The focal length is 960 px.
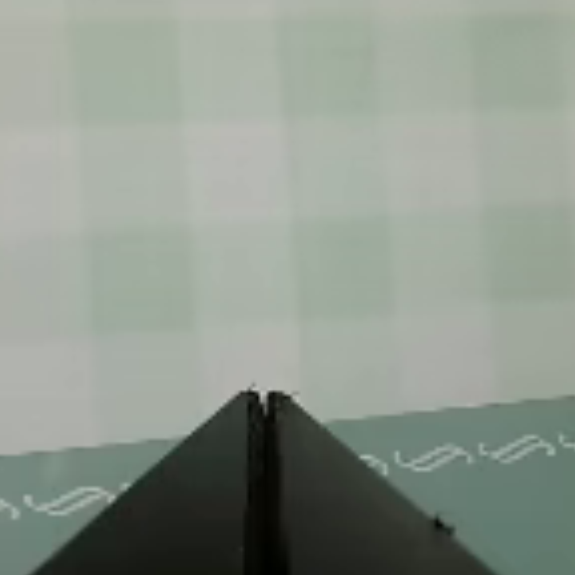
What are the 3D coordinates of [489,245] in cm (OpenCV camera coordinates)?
(8.1, -1.7, 38.6)

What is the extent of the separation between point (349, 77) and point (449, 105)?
0.043m

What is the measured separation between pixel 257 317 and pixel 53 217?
3.31 inches

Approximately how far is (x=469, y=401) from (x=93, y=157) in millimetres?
173

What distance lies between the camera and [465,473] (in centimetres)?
38.0

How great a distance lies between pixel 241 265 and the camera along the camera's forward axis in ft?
1.197

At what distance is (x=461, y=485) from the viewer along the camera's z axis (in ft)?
1.244

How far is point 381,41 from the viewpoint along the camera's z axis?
0.381m

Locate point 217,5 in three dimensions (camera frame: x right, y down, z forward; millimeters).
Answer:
(-27, -108, 368)

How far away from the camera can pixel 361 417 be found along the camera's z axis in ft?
1.219

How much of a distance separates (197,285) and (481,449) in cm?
13.0

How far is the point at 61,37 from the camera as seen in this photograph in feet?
1.165

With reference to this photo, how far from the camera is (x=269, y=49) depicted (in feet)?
1.218

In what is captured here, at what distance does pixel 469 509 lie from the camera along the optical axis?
1.245ft

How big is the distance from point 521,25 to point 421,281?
0.376 ft

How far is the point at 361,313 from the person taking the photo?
1.225 ft

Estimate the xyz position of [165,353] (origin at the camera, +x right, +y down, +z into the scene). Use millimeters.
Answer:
(-45, 25, 357)

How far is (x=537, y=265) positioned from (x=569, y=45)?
93mm
